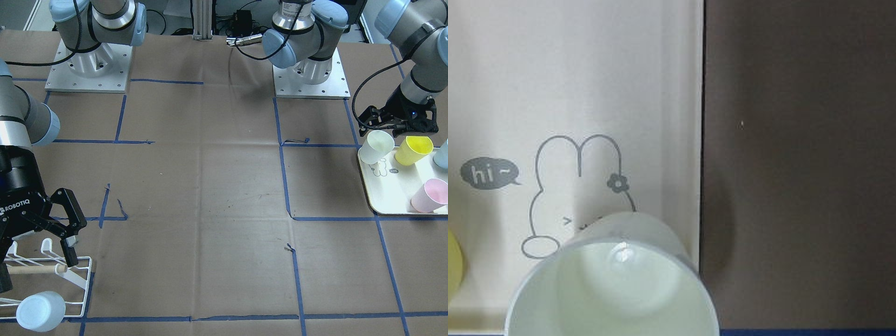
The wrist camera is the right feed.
1. In three-dimensional space, how far apart are the point at column 657, row 222 and the point at column 618, row 72? Answer in mm. Roughly is fine.
74 millimetres
2. Along the viewing direction, how far away is the point at column 754, row 168? Answer in mm. Roughly is fine.
272 millimetres
3. How much distance separates the camera from the point at column 724, row 102? Answer in mm. Roughly is fine.
267 millimetres
4. what depth is the point at column 886, row 145 at
Answer in mm. Roughly is fine.
269 millimetres
5. Where along the depth axis is the point at column 679, row 56, counting from the camera? Answer in mm. Roughly is fine.
261 millimetres
6. Depth of the point at column 508, row 211 from the viewer? Answer in mm. Roughly is fine.
275 millimetres
7. I'd like the distance from the camera to the point at column 657, row 222. Answer in mm. Roughly is fine.
266 millimetres
